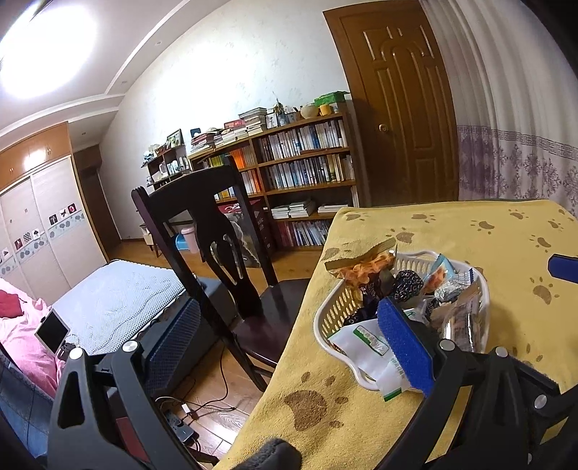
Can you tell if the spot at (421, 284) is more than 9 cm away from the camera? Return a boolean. true
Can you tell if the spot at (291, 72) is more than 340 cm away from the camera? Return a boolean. false
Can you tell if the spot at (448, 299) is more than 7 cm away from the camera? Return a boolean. true
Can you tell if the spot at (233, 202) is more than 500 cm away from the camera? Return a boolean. false
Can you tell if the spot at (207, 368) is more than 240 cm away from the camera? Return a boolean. false
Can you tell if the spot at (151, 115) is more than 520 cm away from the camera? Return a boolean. false
